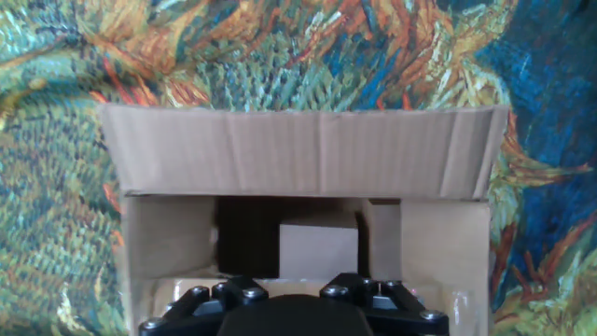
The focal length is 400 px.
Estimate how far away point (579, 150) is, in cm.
33.6
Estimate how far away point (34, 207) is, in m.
0.382
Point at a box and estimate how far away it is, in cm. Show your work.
Location: (193, 154)
Opposite edges: (123, 214), (492, 162)
Size in the image = √((492 - 123)² + (214 - 162)²) = 373 px
Actual size ≈ 20.3 cm
Depth = focal length · actual size / size in the image = 400 · 20.3 / 373 = 21.8 cm
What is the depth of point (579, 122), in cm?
33.6
